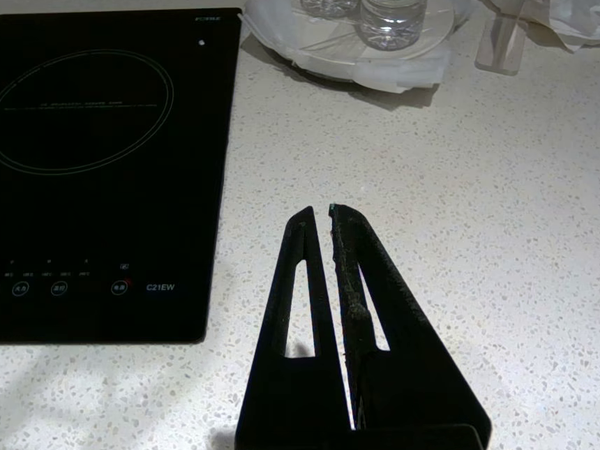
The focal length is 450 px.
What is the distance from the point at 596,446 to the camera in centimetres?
27.1

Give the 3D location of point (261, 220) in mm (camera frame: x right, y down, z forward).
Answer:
(-32, -4, 369)

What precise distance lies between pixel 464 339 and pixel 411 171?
15.3 centimetres

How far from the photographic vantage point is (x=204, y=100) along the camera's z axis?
0.449 metres

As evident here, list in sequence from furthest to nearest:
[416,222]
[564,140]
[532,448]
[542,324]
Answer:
[564,140] → [416,222] → [542,324] → [532,448]

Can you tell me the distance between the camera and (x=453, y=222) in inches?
14.42

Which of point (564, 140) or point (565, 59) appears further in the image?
point (565, 59)

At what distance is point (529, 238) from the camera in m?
0.358

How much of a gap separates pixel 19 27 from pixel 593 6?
2.128 feet

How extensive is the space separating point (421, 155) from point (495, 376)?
0.198 m

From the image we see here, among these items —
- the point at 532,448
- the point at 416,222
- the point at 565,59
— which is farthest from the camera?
the point at 565,59

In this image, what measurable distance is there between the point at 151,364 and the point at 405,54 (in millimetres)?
359

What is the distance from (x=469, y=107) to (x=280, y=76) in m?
0.193

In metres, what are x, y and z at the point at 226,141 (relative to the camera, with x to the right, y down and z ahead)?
(-0.069, -0.077, 0.417)

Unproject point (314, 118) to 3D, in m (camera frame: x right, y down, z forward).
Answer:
(0.013, -0.104, 0.439)

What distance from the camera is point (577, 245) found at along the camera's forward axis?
0.353 meters

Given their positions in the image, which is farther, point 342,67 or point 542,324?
point 342,67

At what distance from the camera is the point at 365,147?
1.363ft

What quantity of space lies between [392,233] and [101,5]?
466mm

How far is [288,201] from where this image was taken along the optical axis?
379 mm

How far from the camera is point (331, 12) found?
47.6cm

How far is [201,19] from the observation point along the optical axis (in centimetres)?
53.0
